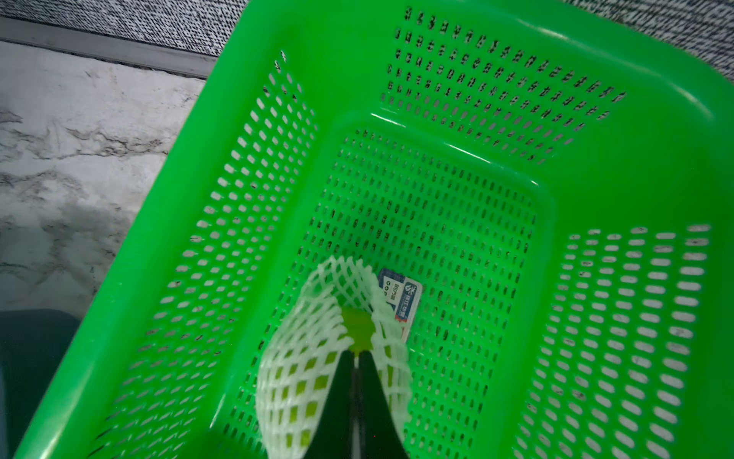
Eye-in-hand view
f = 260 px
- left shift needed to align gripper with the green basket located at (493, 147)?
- No.
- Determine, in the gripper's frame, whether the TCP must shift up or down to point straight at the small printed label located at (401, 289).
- Down.
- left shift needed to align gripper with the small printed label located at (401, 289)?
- No.
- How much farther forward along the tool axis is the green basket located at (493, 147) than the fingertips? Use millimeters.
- Approximately 132 millimeters.
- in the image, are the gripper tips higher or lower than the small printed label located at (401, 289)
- Lower.
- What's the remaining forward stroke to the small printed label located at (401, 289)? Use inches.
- Approximately 3.5 inches.
